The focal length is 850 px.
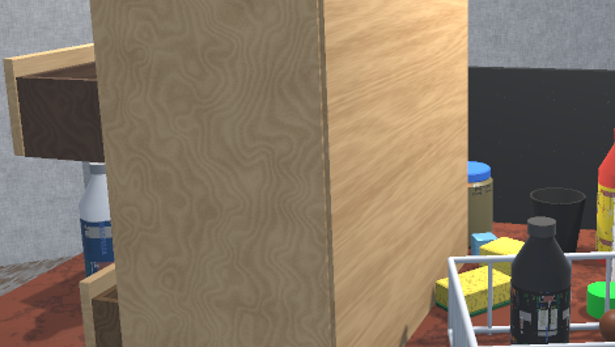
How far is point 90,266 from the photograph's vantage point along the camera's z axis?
117.8cm

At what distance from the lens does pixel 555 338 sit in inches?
34.74

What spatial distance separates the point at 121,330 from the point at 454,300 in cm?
35.8

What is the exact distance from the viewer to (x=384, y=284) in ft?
2.981

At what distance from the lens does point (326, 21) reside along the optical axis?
725 millimetres

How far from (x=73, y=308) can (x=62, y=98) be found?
1.225 ft

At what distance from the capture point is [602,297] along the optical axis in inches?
39.84

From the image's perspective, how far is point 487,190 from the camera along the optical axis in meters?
1.259

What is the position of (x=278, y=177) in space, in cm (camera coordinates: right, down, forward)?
(-2.6, 0.3, 77.2)

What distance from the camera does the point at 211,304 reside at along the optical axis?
0.840 metres

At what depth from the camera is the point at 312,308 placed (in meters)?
0.792

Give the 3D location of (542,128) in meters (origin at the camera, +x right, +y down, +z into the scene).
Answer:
(0.426, -0.080, 1.509)

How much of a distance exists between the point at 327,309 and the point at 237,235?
4.29 inches

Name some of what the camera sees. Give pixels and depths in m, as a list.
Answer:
- sponge (476, 291): 1.043 m
- bottle (541, 300): 0.871 m
